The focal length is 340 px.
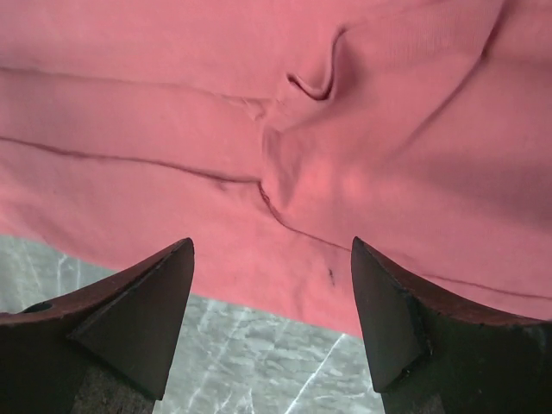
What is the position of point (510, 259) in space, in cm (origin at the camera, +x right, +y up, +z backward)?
(12.6, -3.0, -18.7)

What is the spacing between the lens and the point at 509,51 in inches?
6.17

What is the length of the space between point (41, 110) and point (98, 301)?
0.297 meters

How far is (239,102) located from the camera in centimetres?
22.0

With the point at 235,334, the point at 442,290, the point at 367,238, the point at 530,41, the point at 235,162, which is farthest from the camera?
the point at 235,334

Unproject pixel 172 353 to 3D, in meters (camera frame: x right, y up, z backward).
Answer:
(-0.039, -0.053, -0.120)

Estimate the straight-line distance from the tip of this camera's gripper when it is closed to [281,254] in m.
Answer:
0.099

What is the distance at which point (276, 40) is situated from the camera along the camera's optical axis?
197 millimetres

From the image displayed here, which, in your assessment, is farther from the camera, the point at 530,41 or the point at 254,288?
the point at 254,288

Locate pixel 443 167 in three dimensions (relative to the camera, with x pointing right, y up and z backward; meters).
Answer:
(0.088, 0.021, -0.185)

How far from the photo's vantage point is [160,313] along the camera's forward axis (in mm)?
109

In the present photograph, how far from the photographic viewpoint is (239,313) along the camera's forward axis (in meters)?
0.285

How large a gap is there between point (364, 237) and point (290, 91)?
4.01 inches

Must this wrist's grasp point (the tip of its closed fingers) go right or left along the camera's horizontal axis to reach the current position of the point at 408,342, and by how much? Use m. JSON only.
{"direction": "right", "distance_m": 0.035}

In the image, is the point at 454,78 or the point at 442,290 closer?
the point at 442,290

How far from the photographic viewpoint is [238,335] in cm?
29.4

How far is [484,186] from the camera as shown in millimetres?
180

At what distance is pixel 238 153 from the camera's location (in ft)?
0.764

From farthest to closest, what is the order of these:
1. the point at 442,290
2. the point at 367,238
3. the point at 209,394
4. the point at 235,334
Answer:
the point at 209,394 > the point at 235,334 > the point at 367,238 > the point at 442,290

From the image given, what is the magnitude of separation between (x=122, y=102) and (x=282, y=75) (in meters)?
0.135

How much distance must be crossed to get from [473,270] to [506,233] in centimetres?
2.9

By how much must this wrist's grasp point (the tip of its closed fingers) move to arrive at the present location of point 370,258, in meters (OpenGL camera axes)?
(0.035, 0.000, 0.032)

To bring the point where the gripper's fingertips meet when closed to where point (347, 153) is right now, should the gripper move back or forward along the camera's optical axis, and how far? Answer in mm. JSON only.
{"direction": "forward", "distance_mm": 54}

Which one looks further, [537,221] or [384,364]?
[537,221]

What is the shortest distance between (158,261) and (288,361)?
8.16 inches

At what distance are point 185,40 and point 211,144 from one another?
69 mm

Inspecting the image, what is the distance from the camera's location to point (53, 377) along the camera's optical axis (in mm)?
62
